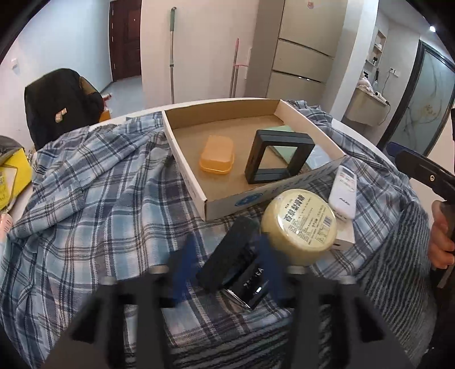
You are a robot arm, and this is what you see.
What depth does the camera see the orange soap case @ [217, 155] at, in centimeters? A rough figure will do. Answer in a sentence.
The orange soap case @ [217, 155] lies at roughly 21 centimeters from the camera.
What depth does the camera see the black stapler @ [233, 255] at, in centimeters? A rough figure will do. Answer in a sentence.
The black stapler @ [233, 255] lies at roughly 13 centimeters from the camera.
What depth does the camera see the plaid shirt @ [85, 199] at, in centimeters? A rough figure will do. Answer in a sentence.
The plaid shirt @ [85, 199] lies at roughly 17 centimeters from the camera.
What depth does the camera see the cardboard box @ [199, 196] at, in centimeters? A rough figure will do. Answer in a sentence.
The cardboard box @ [199, 196] lies at roughly 15 centimeters from the camera.
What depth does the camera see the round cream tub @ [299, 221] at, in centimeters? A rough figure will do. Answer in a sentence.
The round cream tub @ [299, 221] lies at roughly 13 centimeters from the camera.
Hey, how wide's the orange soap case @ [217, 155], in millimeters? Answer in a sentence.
The orange soap case @ [217, 155] measures 40 millimeters across.
